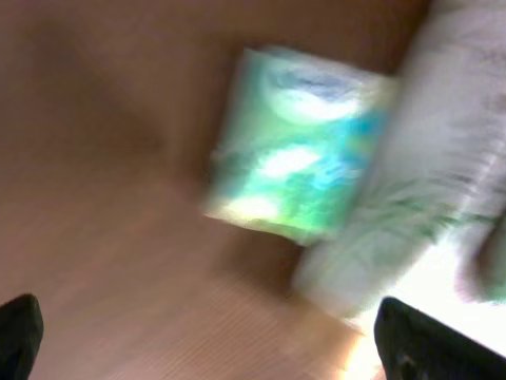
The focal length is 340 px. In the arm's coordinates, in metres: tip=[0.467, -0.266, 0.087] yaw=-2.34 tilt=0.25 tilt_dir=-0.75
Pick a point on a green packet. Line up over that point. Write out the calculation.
Green packet: pixel (309, 103)
Going straight down, the gripper lands at: (208, 223)
Offset right in the picture: about 0.042 m
Offset up in the picture: about 0.060 m
Picture right, in the arm's axes = (cos(yaw), sin(yaw)) = (cos(-2.34), sin(-2.34)) = (-0.696, -0.718)
Picture up, in the arm's axes = (-sin(yaw), cos(yaw)) = (0.718, -0.696)
Move = offset right * picture right + offset up * picture up = 0.042 * (-0.696, -0.718) + 0.060 * (0.718, -0.696) = (0.014, -0.072) m
Target = tip + move = (0.467, -0.266) + (0.014, -0.072) = (0.481, -0.338) m
Distance to move = sqrt(0.014^2 + (-0.072)^2) = 0.073 m
Already lined up (within 0.02 m)? 0.073 >= 0.02, so no
